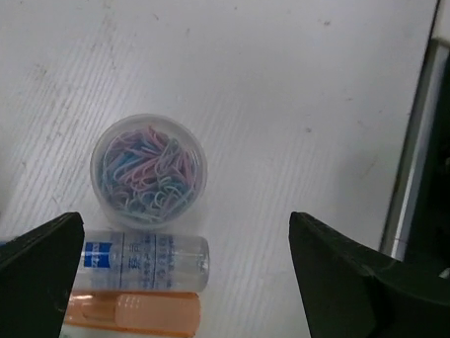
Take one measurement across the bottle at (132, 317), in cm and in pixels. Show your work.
Physical size ≈ 2.2 cm
Edge pixels: (132, 332), (133, 293)
Size in pixels = sqrt((133 - 132)^2 + (332 - 293)^2) = 39 px
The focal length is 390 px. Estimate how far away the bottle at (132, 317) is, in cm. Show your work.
Distance from the camera = focal length * physical size / size in pixels = 390 * 2.2 / 39 = 22.0 cm
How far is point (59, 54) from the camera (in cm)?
25.1
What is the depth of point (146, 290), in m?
0.22
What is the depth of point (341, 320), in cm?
9.7
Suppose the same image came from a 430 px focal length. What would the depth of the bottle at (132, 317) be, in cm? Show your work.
Distance from the camera = focal length * physical size / size in pixels = 430 * 2.2 / 39 = 24.3 cm
